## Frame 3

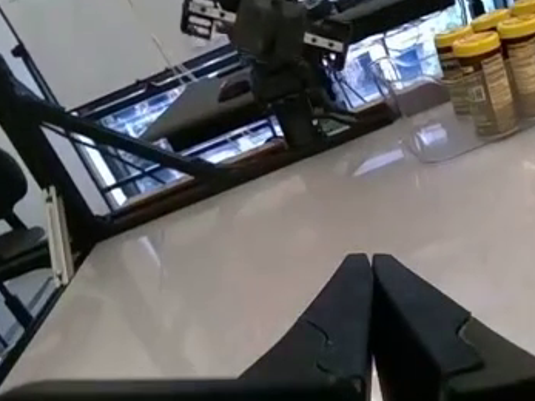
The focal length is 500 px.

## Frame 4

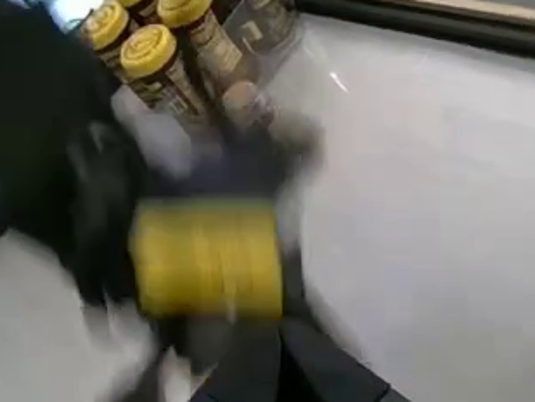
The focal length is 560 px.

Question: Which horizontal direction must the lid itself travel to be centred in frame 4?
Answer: Right.

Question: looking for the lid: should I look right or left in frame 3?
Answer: Right.

